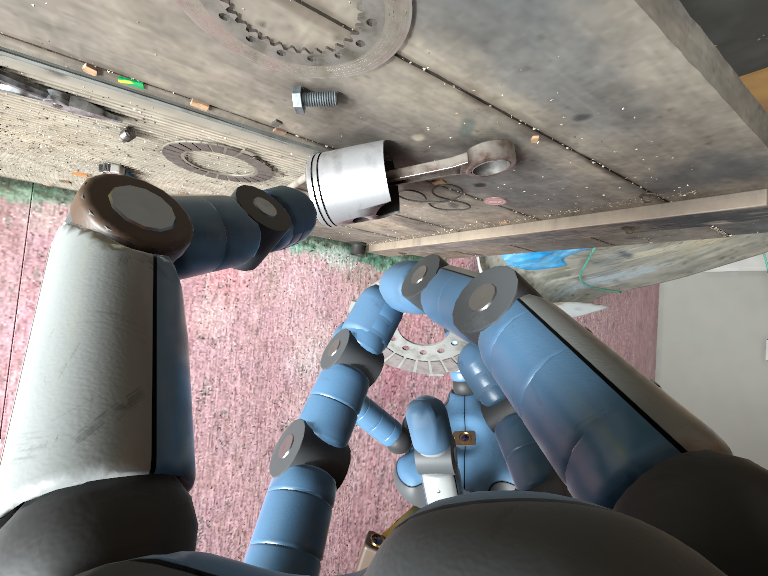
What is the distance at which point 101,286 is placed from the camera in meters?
0.064

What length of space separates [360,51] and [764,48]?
61.7cm

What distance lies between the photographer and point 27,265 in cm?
55.2

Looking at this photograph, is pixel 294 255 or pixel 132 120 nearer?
pixel 132 120

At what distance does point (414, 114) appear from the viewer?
27.0cm

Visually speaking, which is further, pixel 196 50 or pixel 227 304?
pixel 227 304

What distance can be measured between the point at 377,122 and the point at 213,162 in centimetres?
20.0

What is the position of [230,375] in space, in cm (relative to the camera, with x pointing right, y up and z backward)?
(-28.7, -16.4, -71.5)

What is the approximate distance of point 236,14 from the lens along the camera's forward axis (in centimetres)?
18.6

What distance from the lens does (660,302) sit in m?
1.851

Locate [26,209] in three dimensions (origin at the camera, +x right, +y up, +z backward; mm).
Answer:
(-516, 113, -552)

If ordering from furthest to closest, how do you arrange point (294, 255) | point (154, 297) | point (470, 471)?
point (294, 255)
point (470, 471)
point (154, 297)

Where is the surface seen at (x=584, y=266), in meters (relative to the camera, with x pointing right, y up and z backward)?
(0.593, 0.064, -1.130)

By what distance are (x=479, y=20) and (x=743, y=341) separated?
206.1cm

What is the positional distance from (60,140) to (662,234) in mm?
737

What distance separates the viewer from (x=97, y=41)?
21.8 centimetres

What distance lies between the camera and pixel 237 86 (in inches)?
9.97

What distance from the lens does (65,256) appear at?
0.223 feet

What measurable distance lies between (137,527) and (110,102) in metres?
0.336

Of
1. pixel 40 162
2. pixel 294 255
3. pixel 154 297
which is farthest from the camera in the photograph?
pixel 294 255

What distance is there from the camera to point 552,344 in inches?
2.93

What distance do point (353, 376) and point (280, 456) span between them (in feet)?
0.125

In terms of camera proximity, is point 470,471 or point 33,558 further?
point 470,471
